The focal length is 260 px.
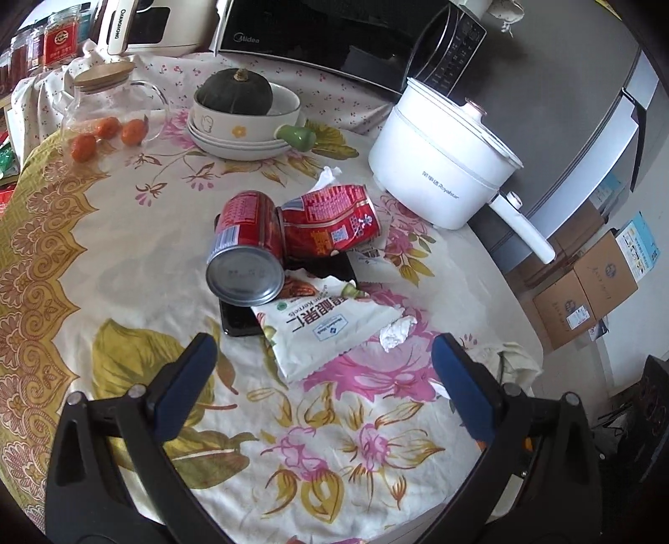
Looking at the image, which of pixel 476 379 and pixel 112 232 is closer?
pixel 476 379

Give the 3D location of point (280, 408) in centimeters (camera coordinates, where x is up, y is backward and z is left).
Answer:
(-10.9, -17.0, 3.2)

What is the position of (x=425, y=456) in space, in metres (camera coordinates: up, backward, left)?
(-0.174, -0.169, -0.093)

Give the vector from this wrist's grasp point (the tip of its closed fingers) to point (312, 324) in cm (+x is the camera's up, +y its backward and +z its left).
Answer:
(-0.3, -2.3, 0.6)

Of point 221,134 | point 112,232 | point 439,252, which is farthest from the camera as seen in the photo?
point 439,252

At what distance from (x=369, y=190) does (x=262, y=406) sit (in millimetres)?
325

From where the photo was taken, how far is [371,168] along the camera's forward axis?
0.397 meters

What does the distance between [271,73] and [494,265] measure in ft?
1.764

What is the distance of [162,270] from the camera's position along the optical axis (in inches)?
7.65

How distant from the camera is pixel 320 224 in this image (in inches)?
8.21

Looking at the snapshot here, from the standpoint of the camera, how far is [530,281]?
917 millimetres

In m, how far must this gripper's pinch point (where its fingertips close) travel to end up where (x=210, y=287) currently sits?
0.078

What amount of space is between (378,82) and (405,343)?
44.3 cm

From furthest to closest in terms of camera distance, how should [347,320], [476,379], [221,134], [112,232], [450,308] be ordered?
[450,308] → [221,134] → [112,232] → [347,320] → [476,379]

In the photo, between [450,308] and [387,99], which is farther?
[387,99]

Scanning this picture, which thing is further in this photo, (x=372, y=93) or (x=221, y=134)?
(x=372, y=93)

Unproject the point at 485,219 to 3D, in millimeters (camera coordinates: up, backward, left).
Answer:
(107, -539, -402)

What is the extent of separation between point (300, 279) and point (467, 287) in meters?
0.278

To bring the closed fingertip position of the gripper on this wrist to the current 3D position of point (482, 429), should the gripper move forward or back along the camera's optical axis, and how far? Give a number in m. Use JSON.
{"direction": "back", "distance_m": 0.072}

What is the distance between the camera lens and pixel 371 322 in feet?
0.500

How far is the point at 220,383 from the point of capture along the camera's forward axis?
0.539 feet

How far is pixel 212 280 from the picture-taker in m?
0.151

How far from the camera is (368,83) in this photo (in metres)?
0.400

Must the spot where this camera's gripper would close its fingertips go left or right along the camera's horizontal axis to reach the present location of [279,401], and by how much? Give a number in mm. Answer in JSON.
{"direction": "left", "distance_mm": 33}

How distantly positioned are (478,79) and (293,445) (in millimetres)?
838

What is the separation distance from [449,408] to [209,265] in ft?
0.827

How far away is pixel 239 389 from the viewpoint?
0.167m
